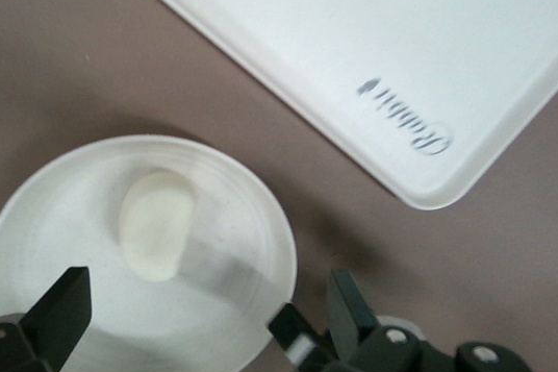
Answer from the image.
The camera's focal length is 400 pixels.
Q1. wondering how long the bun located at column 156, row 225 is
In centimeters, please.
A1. 7.7 centimeters

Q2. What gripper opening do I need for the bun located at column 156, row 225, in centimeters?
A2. 4.8 centimeters

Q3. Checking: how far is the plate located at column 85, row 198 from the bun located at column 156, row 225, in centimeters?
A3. 4.8 centimeters

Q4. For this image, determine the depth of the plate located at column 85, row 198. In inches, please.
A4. 10.0 inches

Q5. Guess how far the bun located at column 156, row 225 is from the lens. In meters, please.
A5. 0.260 meters

